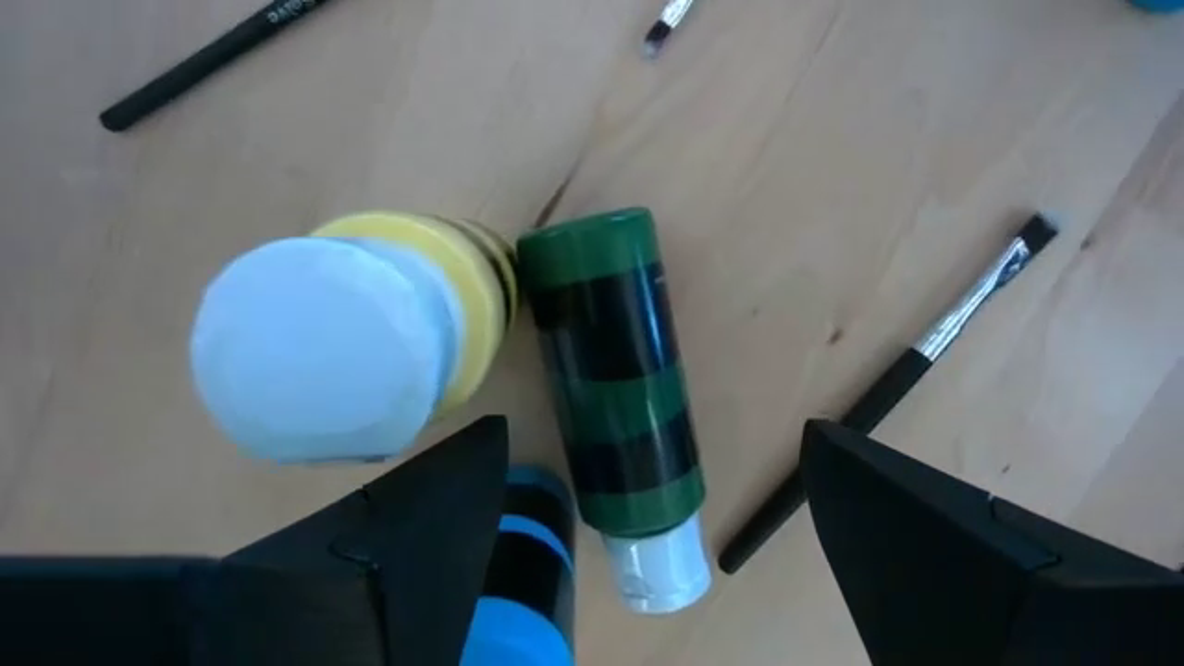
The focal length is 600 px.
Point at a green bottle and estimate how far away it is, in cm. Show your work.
Location: (615, 378)
Opposite edges: (580, 218), (655, 613)
Apparent size = sqrt((655 - 580)^2 + (613 - 218)^2) = 402 px
Actual size ≈ 9.9 cm
Distance = focal length * actual size / apparent size = 600 * 9.9 / 402 = 14.8 cm
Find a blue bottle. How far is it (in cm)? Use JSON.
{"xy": [520, 592], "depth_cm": 11.3}
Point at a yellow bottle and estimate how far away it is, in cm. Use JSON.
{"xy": [361, 333], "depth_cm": 6.5}
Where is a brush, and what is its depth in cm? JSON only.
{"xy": [888, 391], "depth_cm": 16.8}
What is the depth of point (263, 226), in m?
0.156
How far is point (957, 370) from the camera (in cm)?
17.3
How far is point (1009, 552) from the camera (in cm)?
6.1
